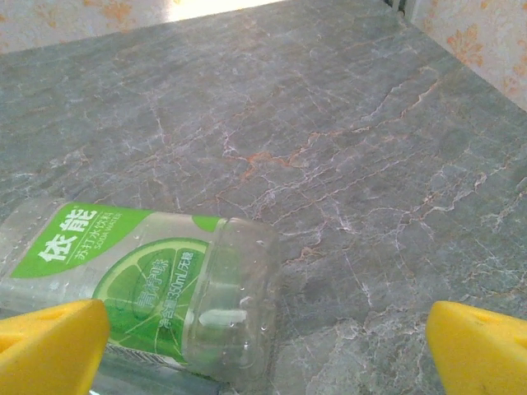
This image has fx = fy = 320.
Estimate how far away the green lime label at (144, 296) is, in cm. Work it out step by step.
True size ≈ 3.7 cm
Opposite edges: (135, 348), (155, 242)
Apparent size = √((155 − 135)² + (348 − 242)²) = 108 px
Depth = focal length × true size / apparent size = 320 × 3.7 / 108 = 11.0 cm
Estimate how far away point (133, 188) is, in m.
0.22
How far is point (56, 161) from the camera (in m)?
0.24
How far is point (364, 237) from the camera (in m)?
0.18
